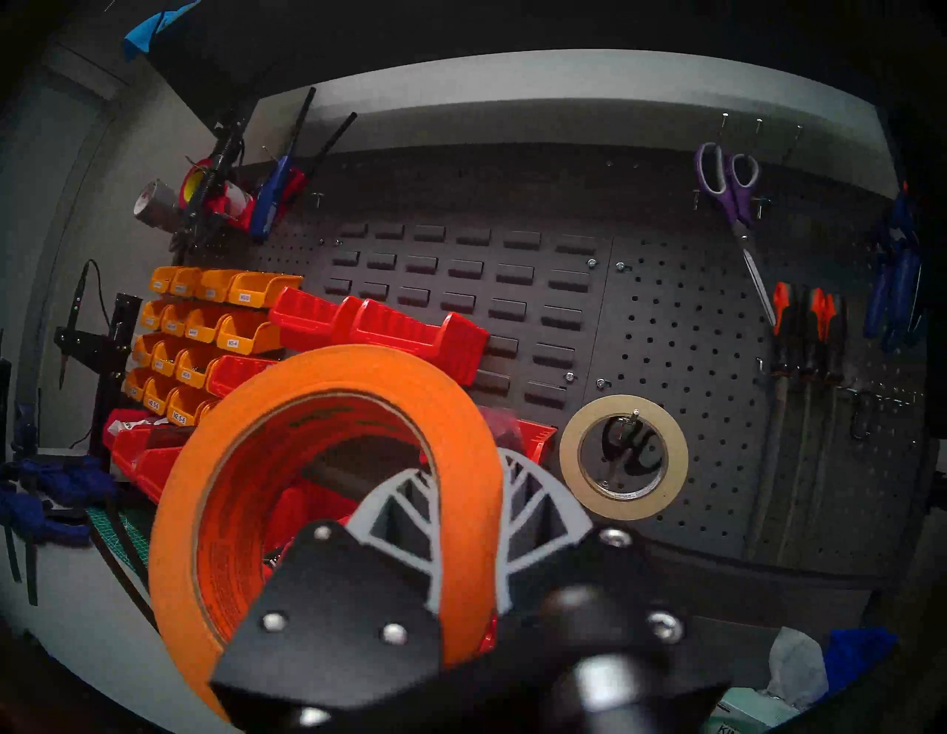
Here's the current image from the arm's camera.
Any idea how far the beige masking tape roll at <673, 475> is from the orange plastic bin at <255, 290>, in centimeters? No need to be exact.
65

